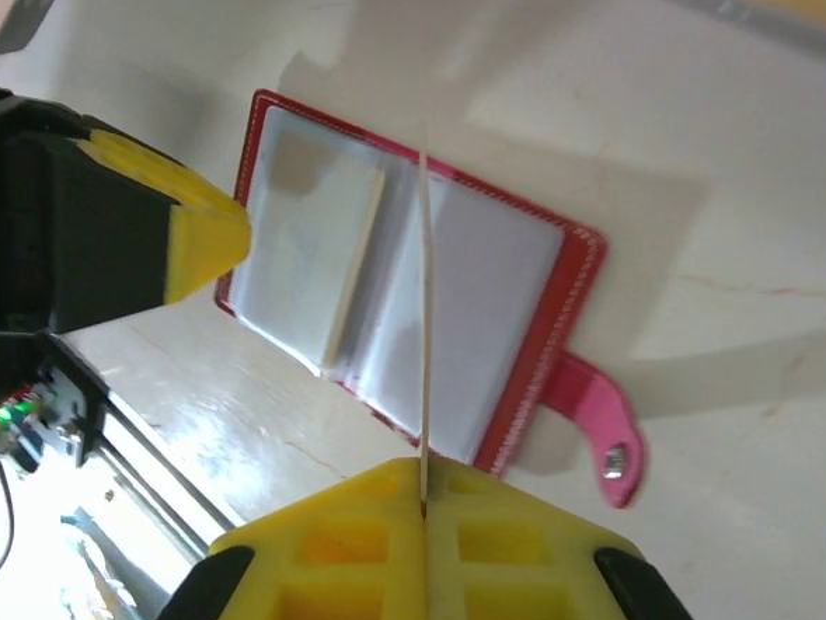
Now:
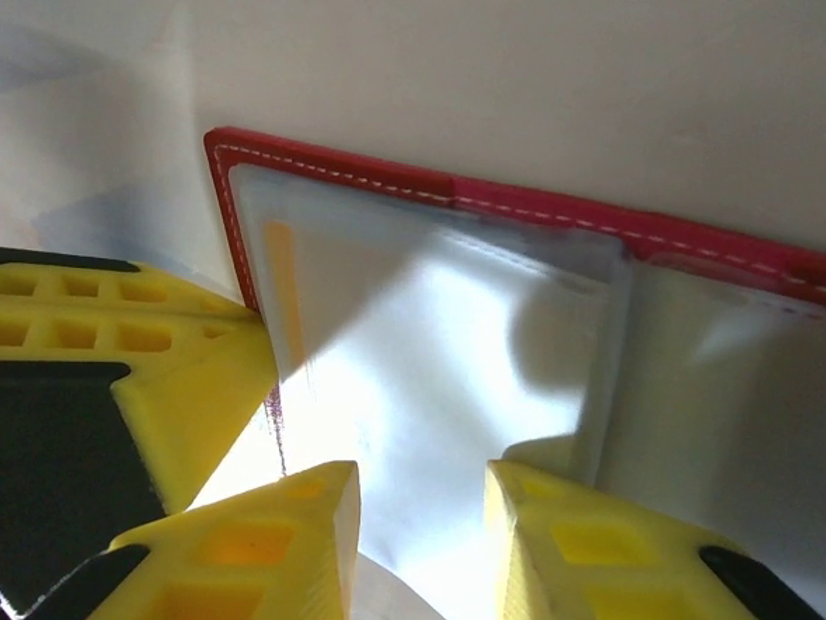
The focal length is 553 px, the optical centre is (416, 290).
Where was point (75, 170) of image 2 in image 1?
[155, 113]
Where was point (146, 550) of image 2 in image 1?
on the gripper
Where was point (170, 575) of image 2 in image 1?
on the gripper
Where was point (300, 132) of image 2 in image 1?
[299, 105]
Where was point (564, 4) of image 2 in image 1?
[401, 73]
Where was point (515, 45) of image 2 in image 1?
[386, 83]
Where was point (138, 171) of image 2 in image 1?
[201, 117]
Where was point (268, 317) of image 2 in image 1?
[254, 192]
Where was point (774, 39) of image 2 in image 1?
[450, 93]
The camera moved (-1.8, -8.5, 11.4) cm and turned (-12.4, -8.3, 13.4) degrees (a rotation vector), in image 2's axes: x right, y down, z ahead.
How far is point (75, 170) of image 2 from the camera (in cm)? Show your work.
Same point in image 1: (155, 113)
Lens distortion: small
Corrected for the turn = (155, 113) rotated by (12.4, 8.3, -13.4) degrees = (182, 47)
Disparity in y = 47 - 170 = -123 px
Pixels from centre = 47 - 290 = -243 px
Depth = (focal length * move down - pixels from centre * move ahead) / disparity = (553 * (-8.5) - (-243) * 11.4) / (-123) = (-4700.5 - (-2770.2)) / (-123) = -1930.3 / (-123) = 15.7 cm
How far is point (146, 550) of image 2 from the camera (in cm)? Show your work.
Same point in image 1: it moves with the camera, so can't triangulate
Estimated depth: about 6.2 cm
